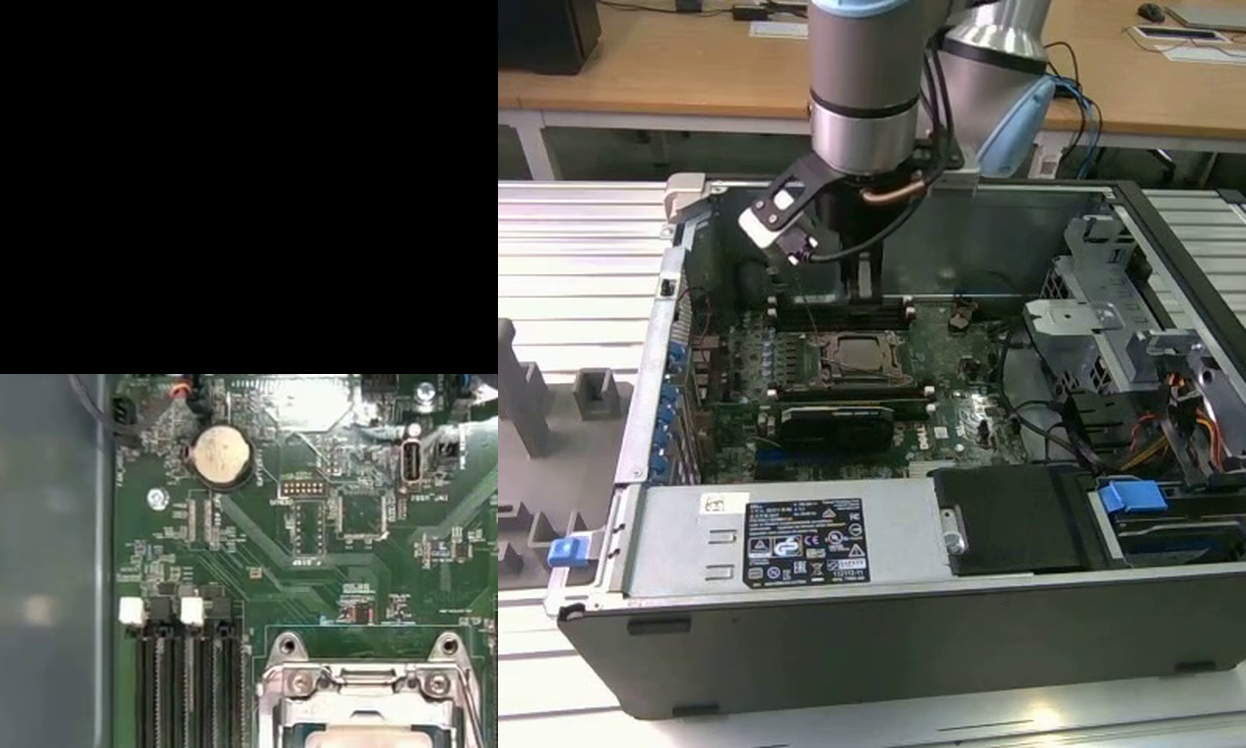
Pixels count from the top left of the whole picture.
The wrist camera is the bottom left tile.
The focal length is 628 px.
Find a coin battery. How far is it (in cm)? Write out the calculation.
Location: (219, 455)
Edge pixels: (200, 476), (243, 434)
Apparent size = √((243 − 200)² + (476 − 434)²) = 60 px
Physical size ≈ 2.1 cm
Distance = focal length × physical size / apparent size = 628 × 2.1 / 60 = 22.0 cm
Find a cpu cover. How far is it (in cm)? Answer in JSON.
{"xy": [366, 682], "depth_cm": 21.0}
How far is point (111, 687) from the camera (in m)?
0.221
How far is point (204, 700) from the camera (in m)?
0.217
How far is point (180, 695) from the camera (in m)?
0.217
